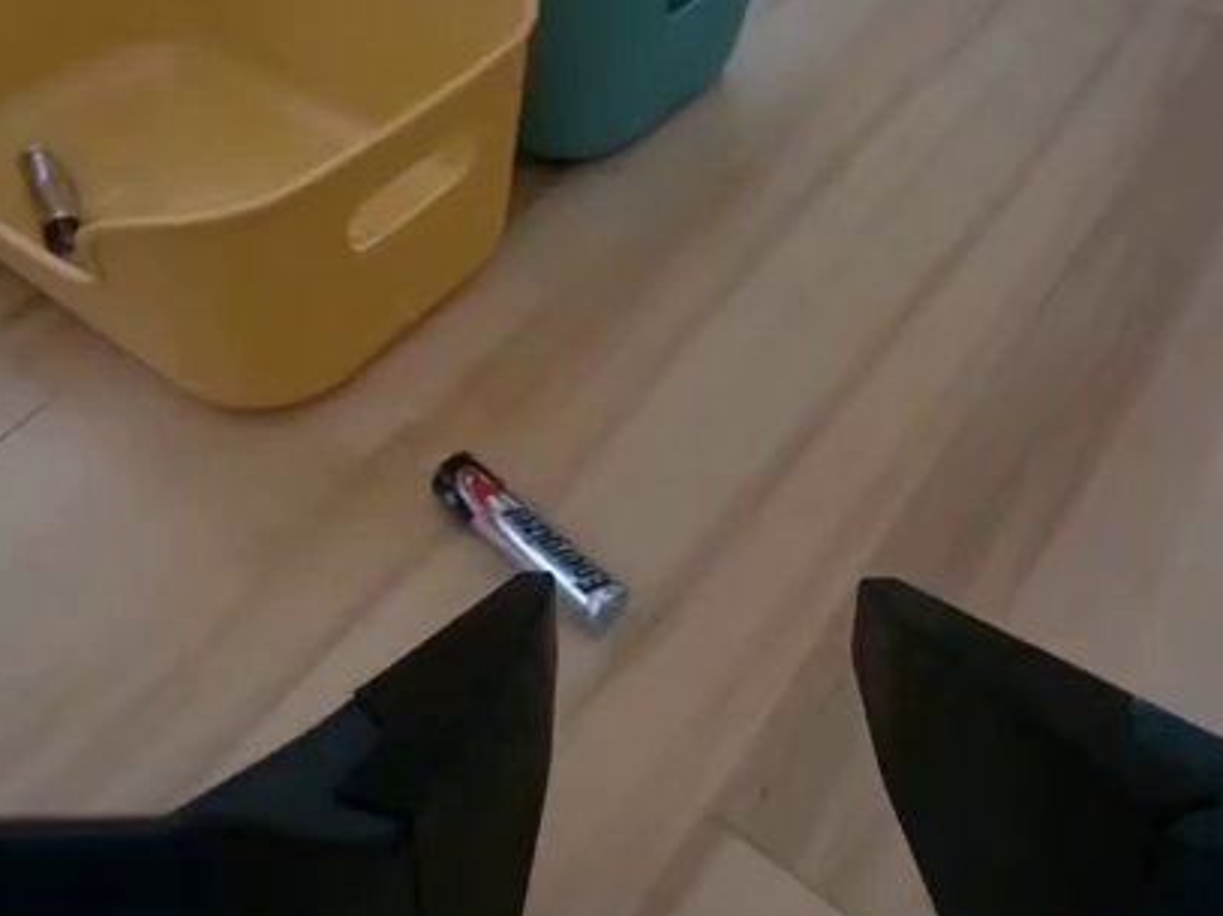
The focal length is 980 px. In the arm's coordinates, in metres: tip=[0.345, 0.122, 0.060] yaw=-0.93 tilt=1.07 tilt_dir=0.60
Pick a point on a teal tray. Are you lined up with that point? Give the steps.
Teal tray: pixel (623, 19)
Where the gripper would land if lowered vertically: (652, 818)
Gap right in the picture ~ -0.009 m
Gap up in the picture ~ 0.157 m
Picture right, in the arm's axes = (cos(yaw), sin(yaw)) = (cos(-0.93), sin(-0.93)) = (0.598, -0.802)
Picture up, in the arm's axes = (-sin(yaw), cos(yaw)) = (0.802, 0.598)
Move = gap right * picture right + gap up * picture up = -0.009 * (0.598, -0.802) + 0.157 * (0.802, 0.598) = (0.121, 0.101) m
Goal = tip + move = (0.345, 0.122) + (0.121, 0.101) = (0.466, 0.223) m
Distance to move = sqrt(0.121**2 + 0.101**2) = 0.158 m
Lined up (within 0.02 m)? 0.158 >= 0.02, so no
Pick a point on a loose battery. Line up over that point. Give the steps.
Loose battery: pixel (527, 536)
Where the gripper would land if lowered vertically: (652, 818)
Gap right in the picture ~ -0.023 m
Gap up in the picture ~ 0.047 m
Picture right, in the arm's axes = (cos(yaw), sin(yaw)) = (cos(-0.93), sin(-0.93)) = (0.598, -0.802)
Picture up, in the arm's axes = (-sin(yaw), cos(yaw)) = (0.802, 0.598)
Move = gap right * picture right + gap up * picture up = -0.023 * (0.598, -0.802) + 0.047 * (0.802, 0.598) = (0.024, 0.047) m
Goal = tip + move = (0.345, 0.122) + (0.024, 0.047) = (0.369, 0.169) m
Distance to move = sqrt(0.024**2 + 0.047**2) = 0.053 m
Already lined up (within 0.02 m)? 0.053 >= 0.02, so no
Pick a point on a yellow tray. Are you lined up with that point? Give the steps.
Yellow tray: pixel (160, 142)
Where the gripper would land if lowered vertically: (652, 818)
Gap right in the picture ~ -0.125 m
Gap up in the picture ~ 0.165 m
Picture right, in the arm's axes = (cos(yaw), sin(yaw)) = (cos(-0.93), sin(-0.93)) = (0.598, -0.802)
Picture up, in the arm's axes = (-sin(yaw), cos(yaw)) = (0.802, 0.598)
Move = gap right * picture right + gap up * picture up = -0.125 * (0.598, -0.802) + 0.165 * (0.802, 0.598) = (0.058, 0.199) m
Goal = tip + move = (0.345, 0.122) + (0.058, 0.199) = (0.403, 0.321) m
Distance to move = sqrt(0.058**2 + 0.199**2) = 0.207 m
Lined up (within 0.02 m)? 0.207 >= 0.02, so no
